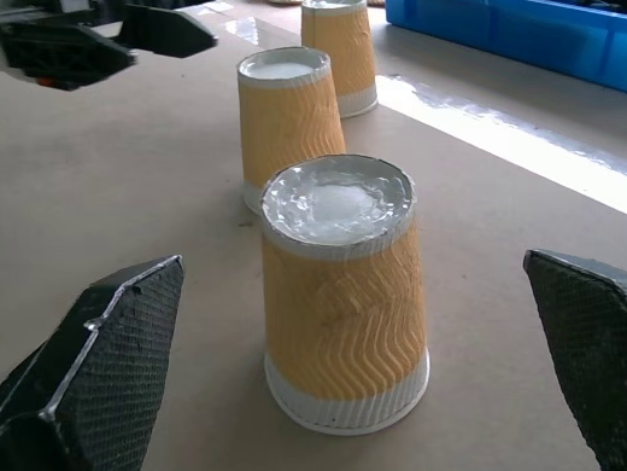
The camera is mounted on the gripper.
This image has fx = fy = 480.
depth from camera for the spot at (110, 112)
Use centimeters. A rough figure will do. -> 44
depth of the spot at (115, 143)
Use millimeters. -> 388
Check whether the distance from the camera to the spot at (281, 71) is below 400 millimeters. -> Yep.
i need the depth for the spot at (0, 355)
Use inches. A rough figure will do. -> 9
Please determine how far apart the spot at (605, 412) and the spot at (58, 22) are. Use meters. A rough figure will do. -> 0.32
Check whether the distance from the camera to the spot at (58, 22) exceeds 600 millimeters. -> Nope.
